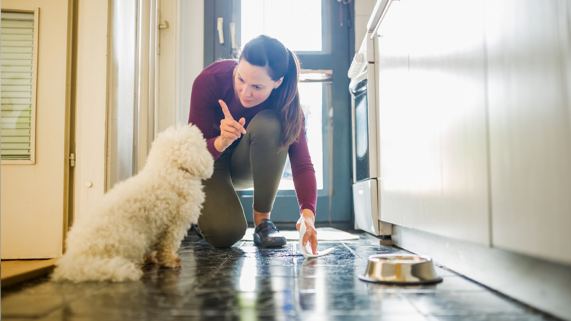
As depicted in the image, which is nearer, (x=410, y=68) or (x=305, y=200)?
(x=410, y=68)

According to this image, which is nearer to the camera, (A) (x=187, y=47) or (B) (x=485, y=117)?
(B) (x=485, y=117)

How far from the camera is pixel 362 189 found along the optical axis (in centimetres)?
227

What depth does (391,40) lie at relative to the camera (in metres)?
1.66

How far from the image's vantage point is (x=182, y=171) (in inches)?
44.0

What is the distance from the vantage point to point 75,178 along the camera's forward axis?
1.66m

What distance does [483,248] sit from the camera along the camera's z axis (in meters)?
1.01

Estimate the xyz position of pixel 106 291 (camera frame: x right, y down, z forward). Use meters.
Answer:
(-0.40, 0.29, 0.89)

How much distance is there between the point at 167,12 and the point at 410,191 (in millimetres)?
2102

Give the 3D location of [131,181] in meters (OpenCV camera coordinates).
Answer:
(-0.42, 0.06, 1.10)

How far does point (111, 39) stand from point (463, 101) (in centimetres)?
144

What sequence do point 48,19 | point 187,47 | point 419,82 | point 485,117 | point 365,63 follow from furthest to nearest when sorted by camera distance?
1. point 187,47
2. point 365,63
3. point 48,19
4. point 419,82
5. point 485,117

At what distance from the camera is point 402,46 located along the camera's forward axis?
4.87 ft

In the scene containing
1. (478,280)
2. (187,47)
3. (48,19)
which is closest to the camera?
(478,280)

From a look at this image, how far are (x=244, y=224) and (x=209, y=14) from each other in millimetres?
1805

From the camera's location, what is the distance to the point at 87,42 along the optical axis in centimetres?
167

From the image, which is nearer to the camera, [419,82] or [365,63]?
[419,82]

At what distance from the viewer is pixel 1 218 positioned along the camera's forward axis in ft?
5.29

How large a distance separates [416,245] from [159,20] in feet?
7.01

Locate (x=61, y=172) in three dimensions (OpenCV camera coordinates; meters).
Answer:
(-0.91, 0.05, 1.62)

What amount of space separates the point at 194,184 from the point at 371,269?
1.78ft

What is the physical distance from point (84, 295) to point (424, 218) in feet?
3.07

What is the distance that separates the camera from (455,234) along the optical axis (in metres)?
1.01
